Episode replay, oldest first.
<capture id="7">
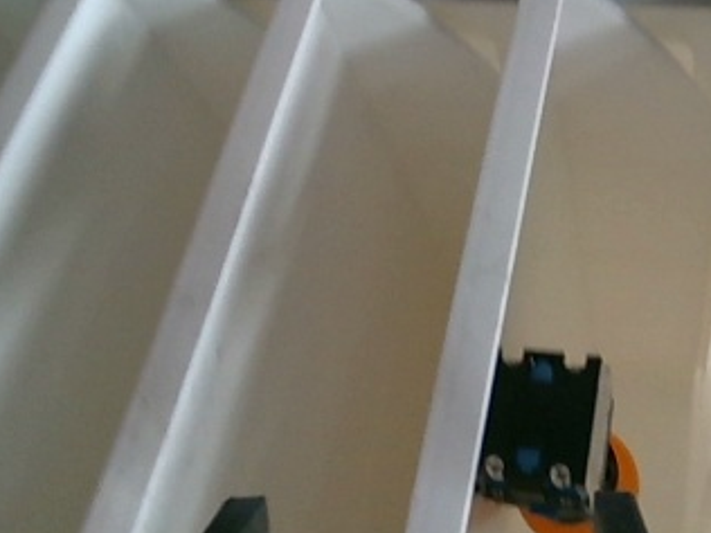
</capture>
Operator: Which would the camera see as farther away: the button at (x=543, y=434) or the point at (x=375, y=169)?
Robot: The point at (x=375, y=169)
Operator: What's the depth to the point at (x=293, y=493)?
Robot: 24.8 cm
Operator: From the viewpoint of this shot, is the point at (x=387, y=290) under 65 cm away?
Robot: Yep
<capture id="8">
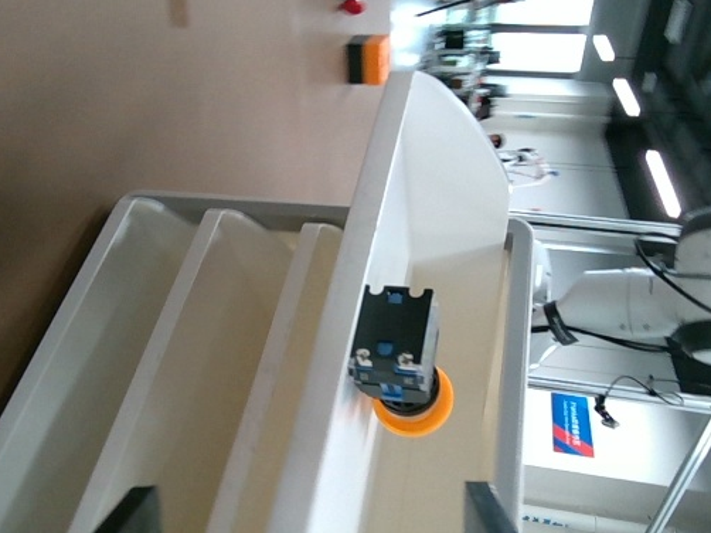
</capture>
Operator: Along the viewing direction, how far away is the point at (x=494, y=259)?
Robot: 34.8 cm
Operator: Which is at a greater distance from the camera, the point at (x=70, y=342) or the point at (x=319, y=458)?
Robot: The point at (x=70, y=342)
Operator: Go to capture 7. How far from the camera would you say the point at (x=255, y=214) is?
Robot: 21.8 cm
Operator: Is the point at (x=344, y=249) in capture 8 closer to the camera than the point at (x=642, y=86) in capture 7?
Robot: Yep
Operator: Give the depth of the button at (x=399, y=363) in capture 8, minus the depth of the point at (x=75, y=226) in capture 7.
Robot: -4.4 cm
